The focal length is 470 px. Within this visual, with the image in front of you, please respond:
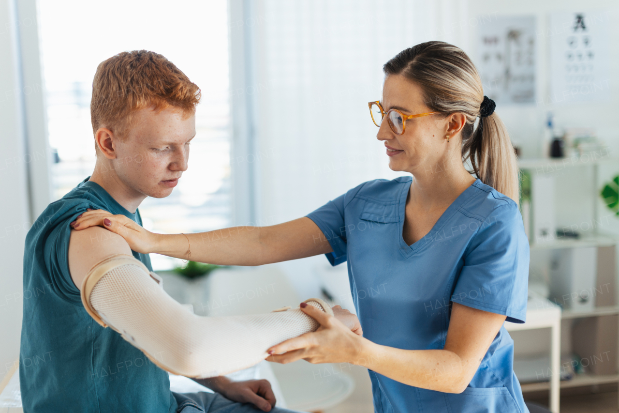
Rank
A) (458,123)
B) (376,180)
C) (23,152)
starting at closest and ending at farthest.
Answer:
(458,123)
(376,180)
(23,152)

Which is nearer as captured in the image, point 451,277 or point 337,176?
point 451,277

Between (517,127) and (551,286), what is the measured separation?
934mm

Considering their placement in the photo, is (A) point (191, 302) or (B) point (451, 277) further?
(A) point (191, 302)

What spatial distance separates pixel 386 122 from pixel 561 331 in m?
2.34

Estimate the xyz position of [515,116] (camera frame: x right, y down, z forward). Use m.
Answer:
(1.17, -0.51, 2.66)

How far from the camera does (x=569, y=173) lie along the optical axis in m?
2.71

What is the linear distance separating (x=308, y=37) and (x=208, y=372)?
6.87 feet

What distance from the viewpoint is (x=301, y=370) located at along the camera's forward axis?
2188 mm

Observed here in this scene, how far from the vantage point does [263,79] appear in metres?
2.50

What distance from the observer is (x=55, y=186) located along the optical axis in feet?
8.59

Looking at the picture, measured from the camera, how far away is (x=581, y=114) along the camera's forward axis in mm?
2711

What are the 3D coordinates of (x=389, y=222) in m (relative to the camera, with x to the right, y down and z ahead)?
(0.21, 0.04, 1.23)

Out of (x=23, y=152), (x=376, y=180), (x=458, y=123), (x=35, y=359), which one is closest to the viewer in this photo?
(x=35, y=359)

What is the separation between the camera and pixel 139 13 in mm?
2594

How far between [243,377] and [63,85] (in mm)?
1921

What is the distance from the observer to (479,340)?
3.18 feet

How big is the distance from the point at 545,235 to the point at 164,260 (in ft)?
6.90

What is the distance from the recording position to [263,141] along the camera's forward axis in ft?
8.32

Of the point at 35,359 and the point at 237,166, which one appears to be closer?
the point at 35,359

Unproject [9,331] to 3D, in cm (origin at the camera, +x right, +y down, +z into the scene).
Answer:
(-156, 65, 244)

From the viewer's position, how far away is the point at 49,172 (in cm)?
259

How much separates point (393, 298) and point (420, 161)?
335 millimetres
